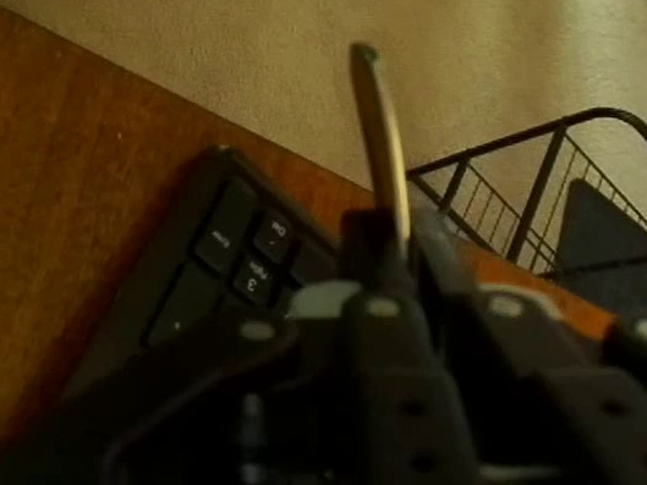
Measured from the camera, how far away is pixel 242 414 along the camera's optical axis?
0.116 meters

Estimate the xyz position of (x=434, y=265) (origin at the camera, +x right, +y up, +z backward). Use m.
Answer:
(0.018, -0.004, -0.148)

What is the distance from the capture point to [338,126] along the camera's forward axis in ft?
4.746

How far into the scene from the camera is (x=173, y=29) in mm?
1271

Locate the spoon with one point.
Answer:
[382, 142]

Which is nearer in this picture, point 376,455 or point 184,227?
point 376,455

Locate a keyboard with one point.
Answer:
(236, 255)

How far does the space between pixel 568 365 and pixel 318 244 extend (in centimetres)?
24.0

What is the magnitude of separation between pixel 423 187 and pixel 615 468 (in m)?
1.408

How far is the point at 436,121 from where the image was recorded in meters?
1.593

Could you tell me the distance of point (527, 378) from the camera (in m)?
0.110

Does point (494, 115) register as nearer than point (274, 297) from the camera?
No

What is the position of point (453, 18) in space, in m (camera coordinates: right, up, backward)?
(0.238, 0.416, -1.672)

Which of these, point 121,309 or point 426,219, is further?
point 121,309

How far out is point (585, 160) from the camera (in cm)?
171.9

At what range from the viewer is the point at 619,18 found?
2.023 m

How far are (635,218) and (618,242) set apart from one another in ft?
0.394

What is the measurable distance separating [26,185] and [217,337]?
7.89 inches

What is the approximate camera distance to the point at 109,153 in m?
0.319
